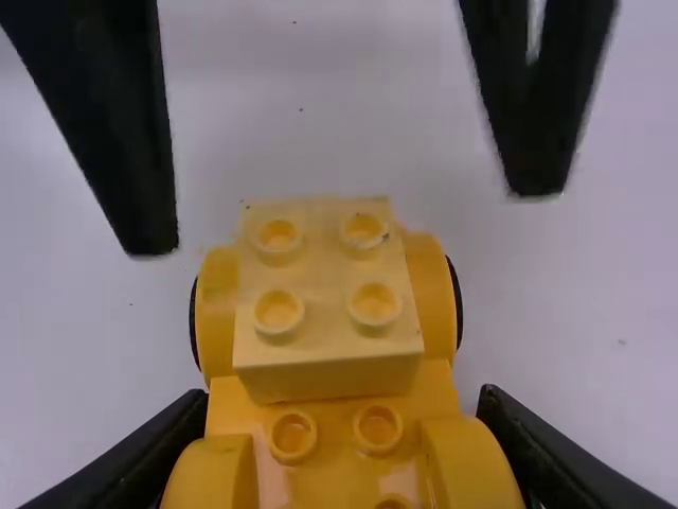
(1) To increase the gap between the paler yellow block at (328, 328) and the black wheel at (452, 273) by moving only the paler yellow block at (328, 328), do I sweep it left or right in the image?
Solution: Left.
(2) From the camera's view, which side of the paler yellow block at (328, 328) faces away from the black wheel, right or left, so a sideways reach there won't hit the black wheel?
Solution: Left.
